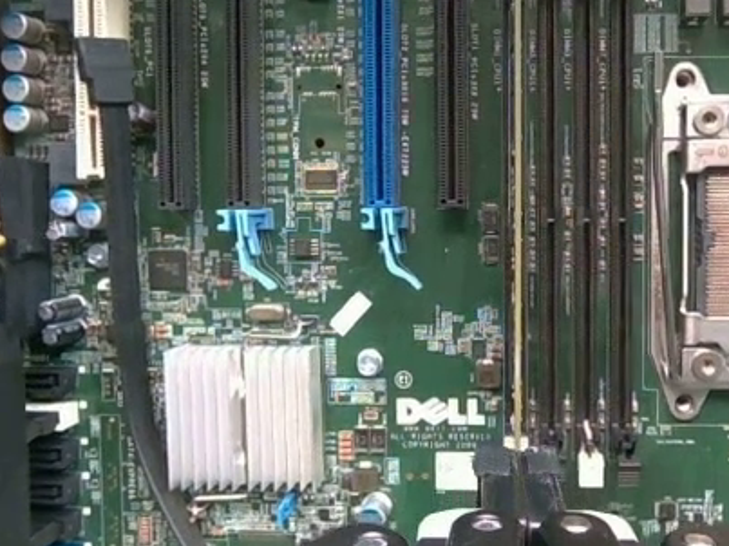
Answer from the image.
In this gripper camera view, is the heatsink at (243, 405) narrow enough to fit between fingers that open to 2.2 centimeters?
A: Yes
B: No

B

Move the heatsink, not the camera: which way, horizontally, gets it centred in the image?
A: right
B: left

A

